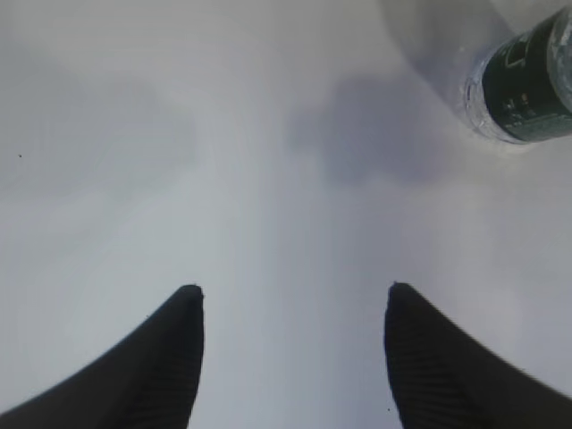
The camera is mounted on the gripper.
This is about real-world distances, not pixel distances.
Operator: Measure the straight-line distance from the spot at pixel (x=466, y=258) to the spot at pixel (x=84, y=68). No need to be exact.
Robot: 251 mm
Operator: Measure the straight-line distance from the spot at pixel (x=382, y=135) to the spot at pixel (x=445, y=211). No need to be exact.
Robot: 61 mm
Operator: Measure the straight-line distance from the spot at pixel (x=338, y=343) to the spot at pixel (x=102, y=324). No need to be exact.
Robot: 138 mm
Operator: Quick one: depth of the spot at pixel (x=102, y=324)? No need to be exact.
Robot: 254 mm
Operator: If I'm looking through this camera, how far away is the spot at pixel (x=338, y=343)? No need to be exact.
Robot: 266 mm
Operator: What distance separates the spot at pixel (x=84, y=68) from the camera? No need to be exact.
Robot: 249 mm
